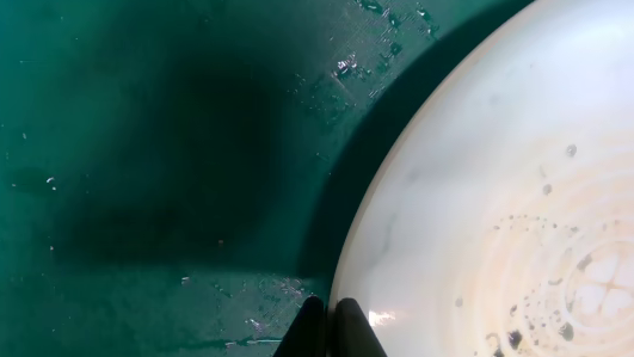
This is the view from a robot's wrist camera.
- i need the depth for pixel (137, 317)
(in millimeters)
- Pixel (137, 317) sits about 108 millimeters away.
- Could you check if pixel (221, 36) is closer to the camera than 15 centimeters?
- Yes.
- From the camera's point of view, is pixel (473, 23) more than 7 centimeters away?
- Yes.
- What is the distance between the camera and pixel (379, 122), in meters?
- Looks like 0.101 meters.
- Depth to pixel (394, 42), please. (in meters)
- 0.096 meters or so.
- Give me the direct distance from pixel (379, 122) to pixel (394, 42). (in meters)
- Close to 0.020 meters.
